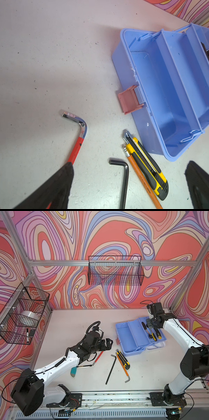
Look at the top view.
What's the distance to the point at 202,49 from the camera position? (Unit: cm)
Depth: 23.9 centimetres.
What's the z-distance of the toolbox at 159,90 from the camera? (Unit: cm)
The camera is 32.7 centimetres from the toolbox at 159,90.
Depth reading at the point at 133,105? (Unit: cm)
24.4 centimetres from the camera.
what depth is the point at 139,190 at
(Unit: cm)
Roughly 24.2 centimetres.
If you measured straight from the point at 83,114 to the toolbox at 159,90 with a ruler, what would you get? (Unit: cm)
Close to 22.9 centimetres.
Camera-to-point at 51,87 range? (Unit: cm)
Around 23.8 centimetres.
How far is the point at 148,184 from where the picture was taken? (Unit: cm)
It's about 23.9 centimetres away.
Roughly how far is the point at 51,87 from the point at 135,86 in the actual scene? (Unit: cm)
Roughly 15.5 centimetres.
